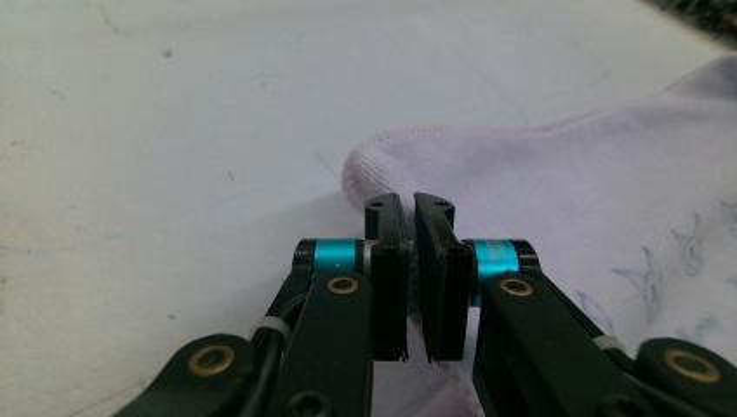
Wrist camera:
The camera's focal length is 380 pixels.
For this image, is the camera closer to the point at (70, 96) or not, when compared with the point at (79, 211)?
[A] Yes [B] No
=> [B] No
Who's closer to the camera, the point at (663, 225) or the point at (214, 28)?
[A] the point at (663, 225) [B] the point at (214, 28)
=> [A] the point at (663, 225)
How much distance separates the camera from the point at (258, 153)?
[A] 4.3 centimetres [B] 8.8 centimetres [C] 37.4 centimetres [D] 18.1 centimetres
=> [D] 18.1 centimetres
Not the pixel distance, the real one: how far is the point at (313, 313) from the point at (258, 153)?
[A] 5.1 centimetres [B] 13.3 centimetres [C] 8.2 centimetres [D] 21.6 centimetres
=> [B] 13.3 centimetres
Farther one, the point at (449, 157) or the point at (313, 313)?
[A] the point at (449, 157) [B] the point at (313, 313)
=> [A] the point at (449, 157)
What's the length of the vector from the point at (449, 157) to the point at (79, 211)?
[A] 11.1 centimetres [B] 15.7 centimetres
=> [B] 15.7 centimetres
